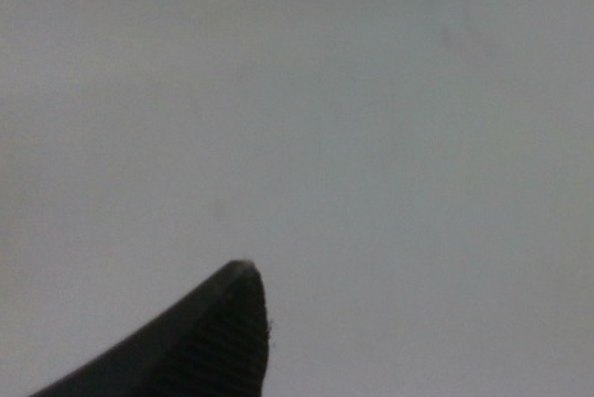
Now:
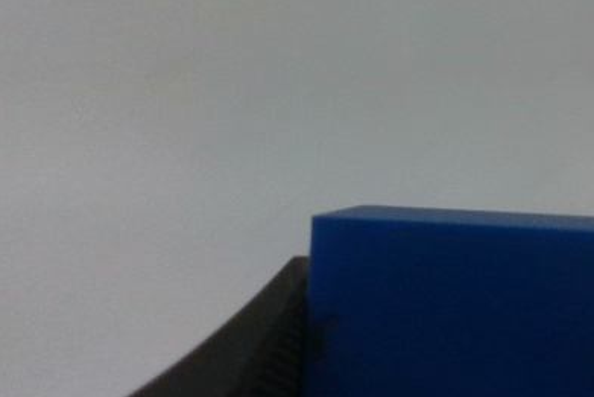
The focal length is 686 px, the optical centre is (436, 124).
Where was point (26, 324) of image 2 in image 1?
[13, 237]
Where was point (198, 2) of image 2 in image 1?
out of view
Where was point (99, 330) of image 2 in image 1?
[69, 232]
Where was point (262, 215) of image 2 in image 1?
[188, 122]
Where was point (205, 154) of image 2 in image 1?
[143, 85]
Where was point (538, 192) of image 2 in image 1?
[395, 66]
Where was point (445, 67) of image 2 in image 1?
out of view
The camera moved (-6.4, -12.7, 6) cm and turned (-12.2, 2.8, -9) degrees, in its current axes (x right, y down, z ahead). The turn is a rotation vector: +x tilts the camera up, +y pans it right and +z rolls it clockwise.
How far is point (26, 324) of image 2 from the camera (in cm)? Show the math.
In image 1: (13, 237)
Lens distortion: small
With the camera's turn undone = (13, 237) rotated by (12.2, -2.8, 9) degrees = (-35, 20)
Parallax in y = 20 - 324 = -304 px
Pixels from centre = 20 - 124 = -104 px
Depth = (focal length * move down - pixels from centre * move ahead) / parallax = (686 * (-12.7) - (-104) * 6) / (-304) = (-8712.2 - (-624)) / (-304) = -8088.2 / (-304) = 26.6 cm
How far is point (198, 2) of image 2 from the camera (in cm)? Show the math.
In image 1: out of view, so can't triangulate
Estimated depth ≈ 26.9 cm
